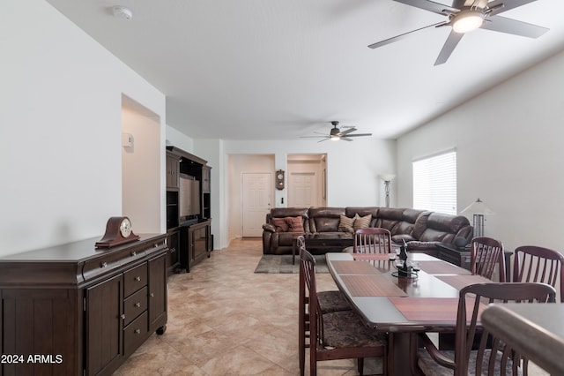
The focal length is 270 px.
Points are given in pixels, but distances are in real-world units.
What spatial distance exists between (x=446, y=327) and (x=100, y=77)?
3.22 m

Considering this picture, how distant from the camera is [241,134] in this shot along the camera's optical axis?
623cm

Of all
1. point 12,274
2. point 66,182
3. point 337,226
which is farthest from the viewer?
point 337,226

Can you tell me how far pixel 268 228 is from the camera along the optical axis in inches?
235

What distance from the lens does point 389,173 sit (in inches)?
271

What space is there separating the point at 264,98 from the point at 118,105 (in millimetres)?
1888

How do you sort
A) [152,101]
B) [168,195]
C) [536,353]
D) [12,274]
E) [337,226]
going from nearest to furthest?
[536,353] → [12,274] → [152,101] → [168,195] → [337,226]

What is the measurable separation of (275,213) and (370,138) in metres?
3.07

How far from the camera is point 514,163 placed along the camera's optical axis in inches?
127

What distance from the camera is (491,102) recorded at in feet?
11.8

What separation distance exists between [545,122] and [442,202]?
2362 mm

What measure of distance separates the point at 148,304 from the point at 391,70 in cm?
343

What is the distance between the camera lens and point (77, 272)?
1564 millimetres

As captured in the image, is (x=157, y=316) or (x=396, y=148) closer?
(x=157, y=316)

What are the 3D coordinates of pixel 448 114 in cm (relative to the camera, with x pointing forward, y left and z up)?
(464, -287, 127)

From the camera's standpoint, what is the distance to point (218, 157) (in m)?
6.63

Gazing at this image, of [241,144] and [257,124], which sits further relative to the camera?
[241,144]

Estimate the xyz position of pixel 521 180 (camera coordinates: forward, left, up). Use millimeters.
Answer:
(3117, -2777, 87)

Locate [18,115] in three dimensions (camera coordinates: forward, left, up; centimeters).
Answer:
(175, 172, 47)

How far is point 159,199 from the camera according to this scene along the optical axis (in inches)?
138

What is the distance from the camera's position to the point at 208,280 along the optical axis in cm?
426

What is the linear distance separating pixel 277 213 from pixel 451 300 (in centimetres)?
512

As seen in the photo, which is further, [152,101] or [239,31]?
[152,101]
